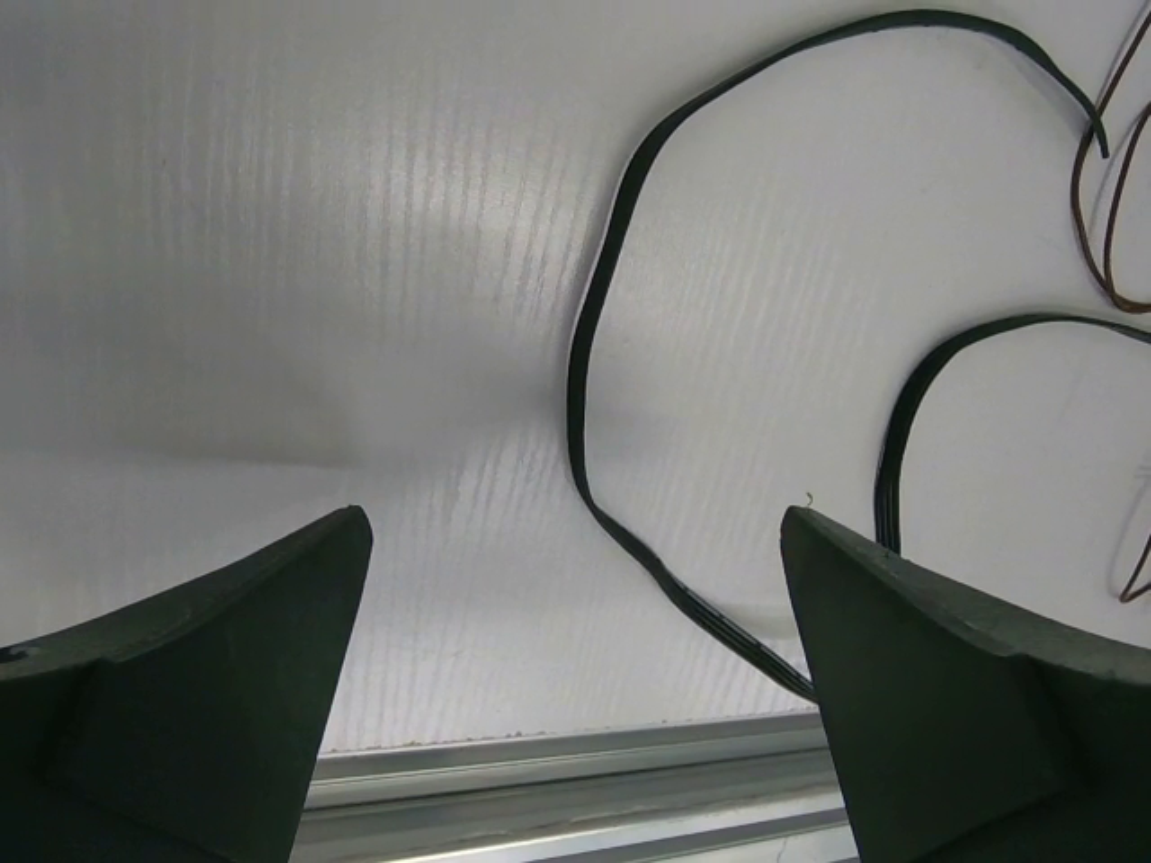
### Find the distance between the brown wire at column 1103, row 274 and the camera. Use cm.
22 cm.

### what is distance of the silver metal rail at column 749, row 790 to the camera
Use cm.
26 cm.

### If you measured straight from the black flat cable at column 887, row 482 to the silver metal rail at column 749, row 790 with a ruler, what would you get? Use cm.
12 cm.

